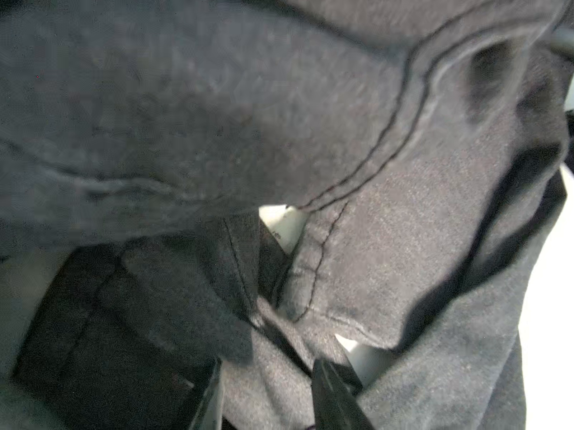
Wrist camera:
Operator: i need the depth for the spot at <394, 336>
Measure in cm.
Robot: about 12.9 cm
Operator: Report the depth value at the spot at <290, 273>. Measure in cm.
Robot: about 10.6 cm
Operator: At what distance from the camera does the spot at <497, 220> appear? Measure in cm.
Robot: about 14.4 cm
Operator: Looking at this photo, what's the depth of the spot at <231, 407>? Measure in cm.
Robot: about 10.3 cm
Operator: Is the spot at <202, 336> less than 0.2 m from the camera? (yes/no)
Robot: yes
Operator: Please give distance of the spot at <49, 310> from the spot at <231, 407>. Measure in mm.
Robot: about 81 mm
